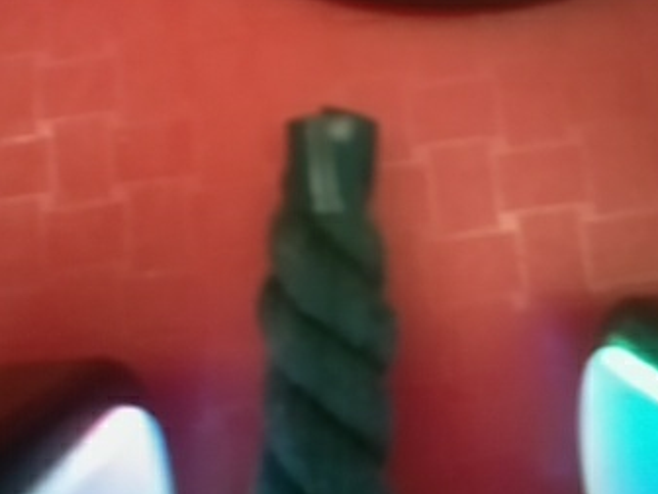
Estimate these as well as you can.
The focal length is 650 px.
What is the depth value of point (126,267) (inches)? 3.0 in
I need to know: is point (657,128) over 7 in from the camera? no
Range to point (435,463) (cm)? 7.1 cm
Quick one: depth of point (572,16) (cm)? 7.2 cm
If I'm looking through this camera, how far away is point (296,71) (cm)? 7.5 cm
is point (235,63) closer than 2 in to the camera no
